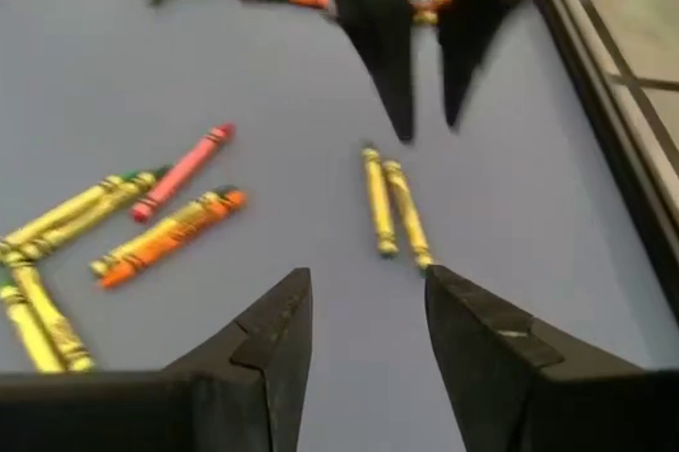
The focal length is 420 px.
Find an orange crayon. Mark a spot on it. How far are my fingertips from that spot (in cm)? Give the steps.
Where the fingertips would meet: pixel (368, 292), depth ≈ 10.9 cm
Orange crayon: pixel (224, 201), depth ≈ 25.1 cm
Forward = object depth - fingertip depth = 25.1 - 10.9 = 14.2 cm
Right of the fingertips ≈ -7.3 cm
Down from the fingertips ≈ -3.1 cm
Total distance = sqrt(forward^2 + right^2 + down^2) = sqrt(14.2^2 + (-7.3)^2 + (-3.1)^2) = 16.3 cm
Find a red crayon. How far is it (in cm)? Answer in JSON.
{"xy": [219, 134], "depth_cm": 27.7}
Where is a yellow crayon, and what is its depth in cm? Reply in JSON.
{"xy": [395, 177], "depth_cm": 27.7}
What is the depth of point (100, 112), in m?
0.282
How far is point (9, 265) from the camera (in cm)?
21.6
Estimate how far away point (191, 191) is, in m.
0.259
